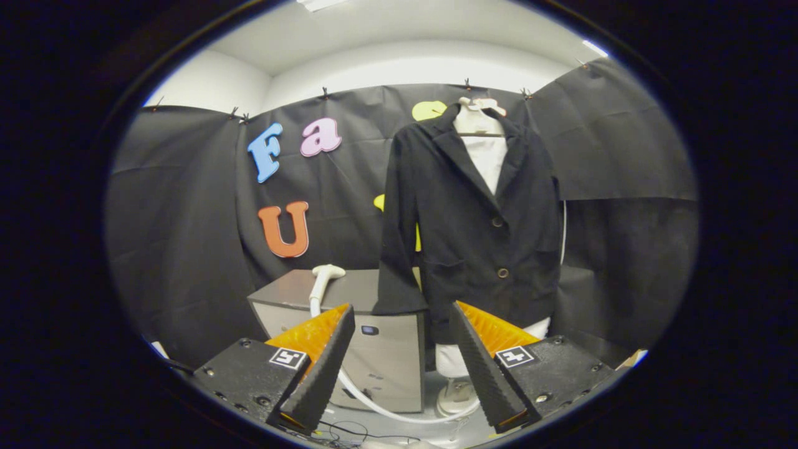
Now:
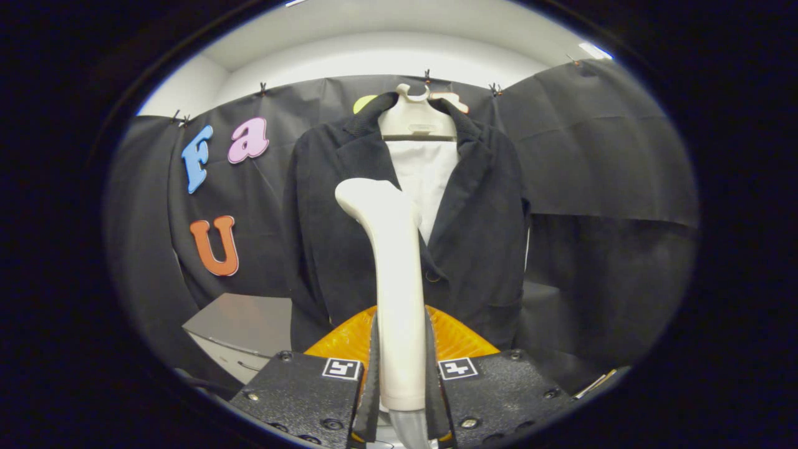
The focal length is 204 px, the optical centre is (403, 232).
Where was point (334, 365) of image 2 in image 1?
on the gripper
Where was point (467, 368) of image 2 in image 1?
on the gripper
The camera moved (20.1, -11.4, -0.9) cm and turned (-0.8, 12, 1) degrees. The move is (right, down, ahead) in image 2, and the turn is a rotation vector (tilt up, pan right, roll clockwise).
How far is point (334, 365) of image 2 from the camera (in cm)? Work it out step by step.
In image 1: it moves with the camera, so can't triangulate
Depth ≈ 6.2 cm
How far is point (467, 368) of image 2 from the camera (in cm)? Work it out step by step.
In image 1: it moves with the camera, so can't triangulate
Depth ≈ 6.0 cm
